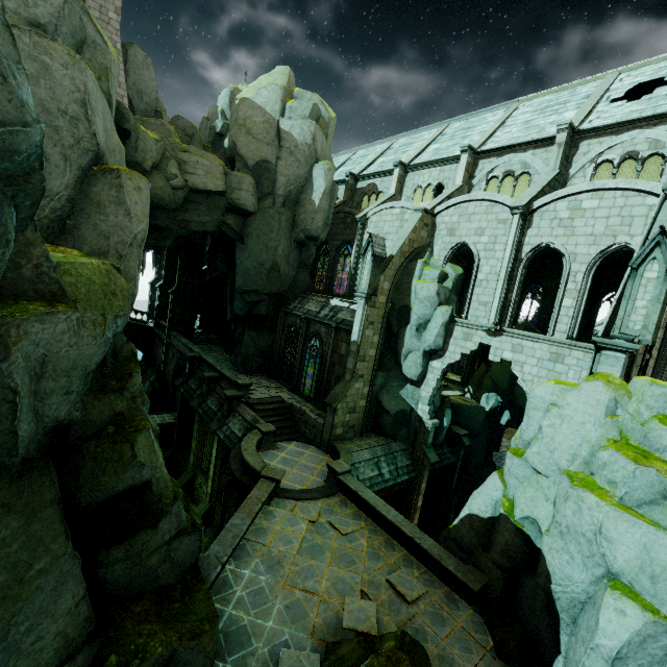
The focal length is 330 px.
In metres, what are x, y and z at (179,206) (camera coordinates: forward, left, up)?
(21.61, 9.96, 8.20)

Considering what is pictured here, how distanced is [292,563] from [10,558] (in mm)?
8043

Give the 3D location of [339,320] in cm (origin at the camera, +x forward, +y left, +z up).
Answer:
(2222, -38, 87)

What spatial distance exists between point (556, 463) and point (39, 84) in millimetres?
18273

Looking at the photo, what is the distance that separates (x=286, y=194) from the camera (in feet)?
80.5

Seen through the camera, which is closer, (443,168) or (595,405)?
(595,405)

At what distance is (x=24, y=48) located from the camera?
327 inches

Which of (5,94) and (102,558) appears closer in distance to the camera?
(5,94)

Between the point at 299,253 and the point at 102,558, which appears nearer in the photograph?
the point at 102,558

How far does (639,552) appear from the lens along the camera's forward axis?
25.7 feet

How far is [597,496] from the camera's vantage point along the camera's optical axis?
8.55 m

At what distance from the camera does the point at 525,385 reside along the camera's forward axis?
54.5 ft

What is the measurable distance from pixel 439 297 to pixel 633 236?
8763mm

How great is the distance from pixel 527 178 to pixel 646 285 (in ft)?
68.4

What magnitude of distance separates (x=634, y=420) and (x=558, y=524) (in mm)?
3700

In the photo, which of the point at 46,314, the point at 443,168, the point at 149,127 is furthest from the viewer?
the point at 443,168

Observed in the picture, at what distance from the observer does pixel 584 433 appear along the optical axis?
33.4 ft

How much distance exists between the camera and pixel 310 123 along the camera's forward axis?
23875mm

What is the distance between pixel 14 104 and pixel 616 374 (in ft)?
49.0

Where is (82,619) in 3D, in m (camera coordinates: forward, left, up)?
(7.04, 5.29, -6.04)

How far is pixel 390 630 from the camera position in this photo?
989cm

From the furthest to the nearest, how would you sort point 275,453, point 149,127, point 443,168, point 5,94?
point 443,168 > point 149,127 > point 275,453 > point 5,94

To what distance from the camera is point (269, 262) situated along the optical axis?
24594 millimetres
